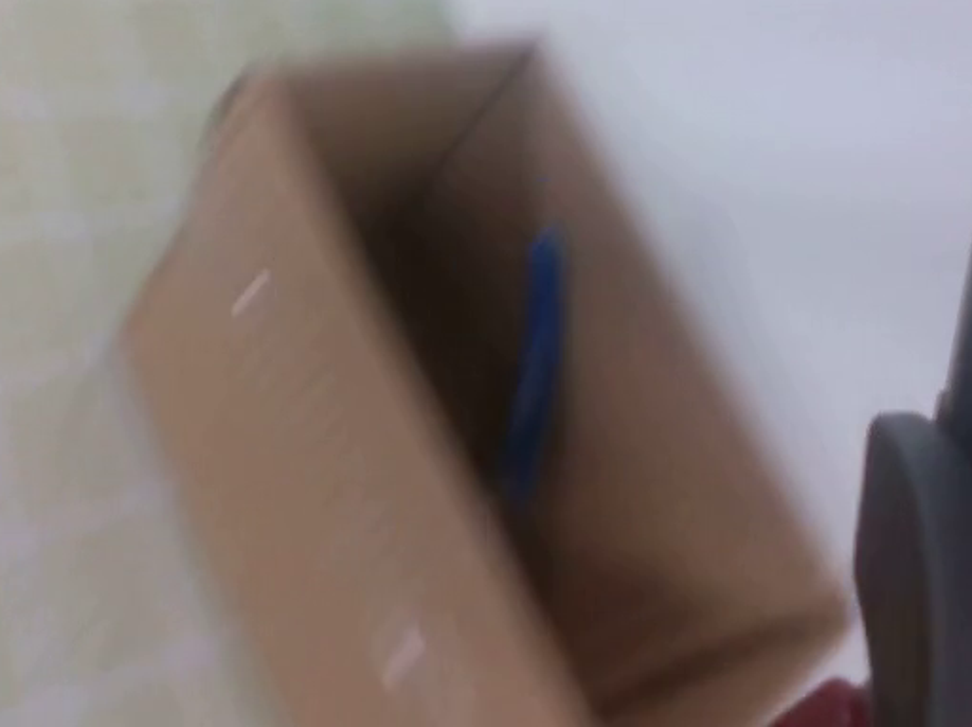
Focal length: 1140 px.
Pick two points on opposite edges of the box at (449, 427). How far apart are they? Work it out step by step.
True size ≈ 15.7 cm
Edge pixels: (209, 560), (677, 303)
Apparent size = √((677 - 209)² + (560 - 303)²) = 534 px
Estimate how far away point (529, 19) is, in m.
0.508
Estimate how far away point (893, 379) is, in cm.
37.1
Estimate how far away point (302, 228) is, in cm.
27.5
